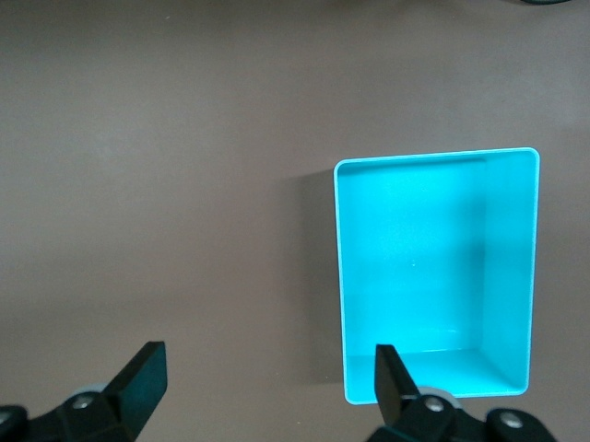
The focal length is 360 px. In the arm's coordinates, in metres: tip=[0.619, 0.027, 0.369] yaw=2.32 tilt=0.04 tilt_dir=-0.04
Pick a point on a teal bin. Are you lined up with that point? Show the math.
Teal bin: pixel (437, 227)
Spot straight below the gripper: (293, 227)
Gap right in the picture: about 0.212 m
Gap up in the picture: about -0.001 m
Picture right, in the arm's axes = (cos(yaw), sin(yaw)) = (cos(2.32), sin(2.32)) = (-0.681, 0.732)
Picture up, in the arm's axes = (-sin(yaw), cos(yaw)) = (-0.732, -0.681)
Move = gap right * picture right + gap up * picture up = 0.212 * (-0.681, 0.732) + (-0.001) * (-0.732, -0.681) = (-0.144, 0.156) m
Target = tip + move = (0.619, 0.027) + (-0.144, 0.156) = (0.475, 0.183) m
Distance to move = sqrt((-0.144)^2 + 0.156^2) = 0.212 m
Lined up (within 0.02 m)? 0.212 >= 0.02, so no
